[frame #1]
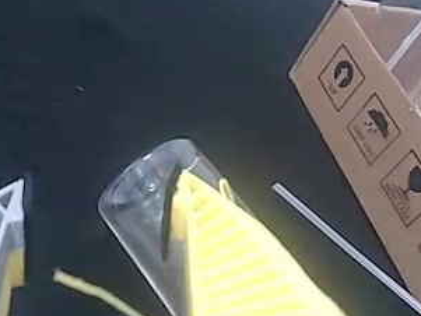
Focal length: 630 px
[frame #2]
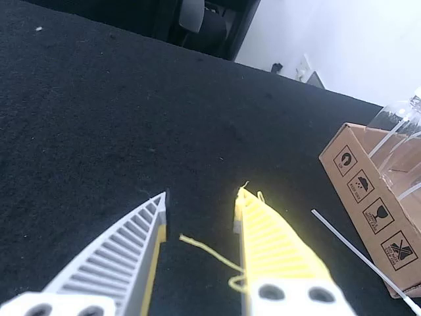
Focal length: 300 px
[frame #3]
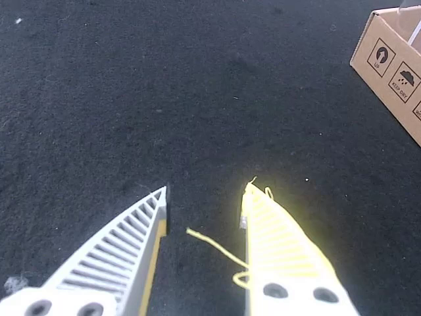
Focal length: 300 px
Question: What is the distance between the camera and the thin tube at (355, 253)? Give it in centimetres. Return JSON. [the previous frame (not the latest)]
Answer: {"estimate_cm": 25.7}

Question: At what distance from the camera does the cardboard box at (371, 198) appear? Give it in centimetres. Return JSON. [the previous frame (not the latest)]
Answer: {"estimate_cm": 26.0}

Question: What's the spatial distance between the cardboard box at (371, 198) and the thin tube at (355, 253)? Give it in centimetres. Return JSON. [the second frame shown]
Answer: {"estimate_cm": 4.9}

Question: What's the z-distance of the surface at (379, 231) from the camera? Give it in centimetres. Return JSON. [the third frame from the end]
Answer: {"estimate_cm": 29.3}

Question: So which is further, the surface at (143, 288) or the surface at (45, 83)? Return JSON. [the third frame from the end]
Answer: {"estimate": "surface at (45, 83)"}

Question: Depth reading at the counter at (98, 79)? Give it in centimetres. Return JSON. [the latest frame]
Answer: {"estimate_cm": 29.4}

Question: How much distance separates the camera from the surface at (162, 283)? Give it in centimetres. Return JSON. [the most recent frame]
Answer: {"estimate_cm": 17.1}

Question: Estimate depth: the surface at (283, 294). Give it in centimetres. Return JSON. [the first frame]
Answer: {"estimate_cm": 10.4}

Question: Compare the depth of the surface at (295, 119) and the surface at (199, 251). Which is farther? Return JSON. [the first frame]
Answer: {"estimate": "surface at (295, 119)"}

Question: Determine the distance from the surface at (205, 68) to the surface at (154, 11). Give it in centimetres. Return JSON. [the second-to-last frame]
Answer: {"estimate_cm": 37.7}

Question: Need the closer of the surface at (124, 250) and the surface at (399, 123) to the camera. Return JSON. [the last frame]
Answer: {"estimate": "surface at (124, 250)"}

